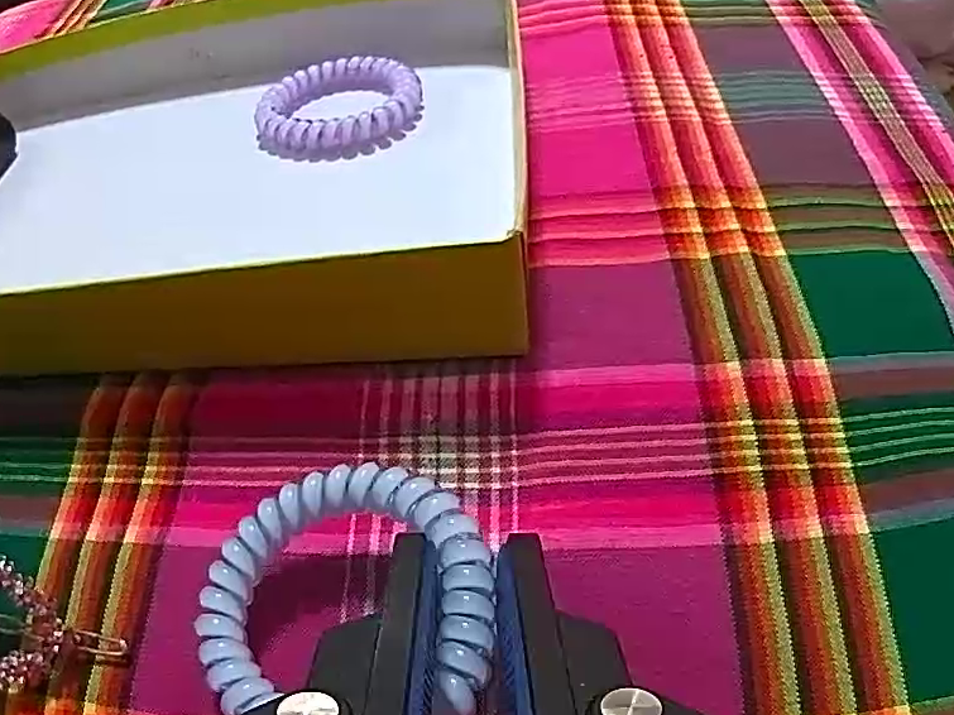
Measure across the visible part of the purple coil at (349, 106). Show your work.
Real size: about 5.3 cm
Edges: (255, 122), (422, 95)
Apparent size = sqrt((422 - 255)^2 + (122 - 95)^2) = 169 px
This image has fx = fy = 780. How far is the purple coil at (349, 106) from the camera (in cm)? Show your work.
Depth = focal length * real size / apparent size = 780 * 5.3 / 169 = 24.5 cm
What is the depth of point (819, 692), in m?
0.116
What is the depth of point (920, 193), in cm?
19.1
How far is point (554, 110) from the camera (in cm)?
23.4
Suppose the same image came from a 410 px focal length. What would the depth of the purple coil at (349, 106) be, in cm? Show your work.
Depth = focal length * real size / apparent size = 410 * 5.3 / 169 = 12.9 cm
